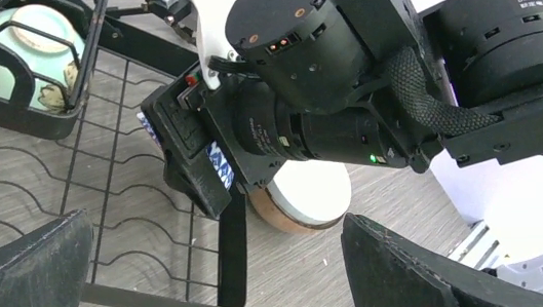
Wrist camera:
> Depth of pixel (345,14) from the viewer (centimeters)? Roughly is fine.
around 18 centimeters
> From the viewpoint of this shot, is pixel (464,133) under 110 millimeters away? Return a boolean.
false
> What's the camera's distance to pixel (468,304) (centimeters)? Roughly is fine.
around 8 centimeters
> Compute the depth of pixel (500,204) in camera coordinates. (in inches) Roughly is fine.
around 32 inches
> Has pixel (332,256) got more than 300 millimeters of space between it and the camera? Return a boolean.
true
